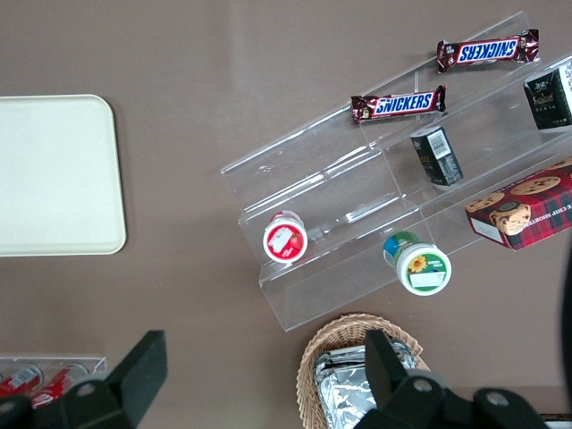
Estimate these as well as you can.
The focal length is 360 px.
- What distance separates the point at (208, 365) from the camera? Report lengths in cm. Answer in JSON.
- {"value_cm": 61.9}
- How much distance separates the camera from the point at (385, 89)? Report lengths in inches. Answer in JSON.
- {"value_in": 20.9}
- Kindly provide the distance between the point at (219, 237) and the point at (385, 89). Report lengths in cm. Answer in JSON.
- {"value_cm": 34.5}
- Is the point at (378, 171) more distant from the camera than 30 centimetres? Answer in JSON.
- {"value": true}
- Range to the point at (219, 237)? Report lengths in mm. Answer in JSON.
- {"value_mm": 578}
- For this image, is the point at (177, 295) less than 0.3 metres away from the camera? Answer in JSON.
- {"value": false}
